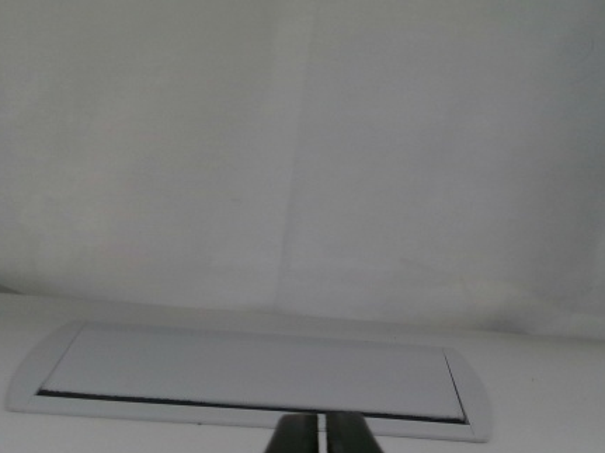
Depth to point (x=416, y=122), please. ~19.6 in
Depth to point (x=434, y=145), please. ~19.9 in
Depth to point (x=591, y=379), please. ~19.8 in
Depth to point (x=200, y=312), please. ~22.4 in
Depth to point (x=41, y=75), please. ~19.9 in
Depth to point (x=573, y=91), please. ~19.0 in
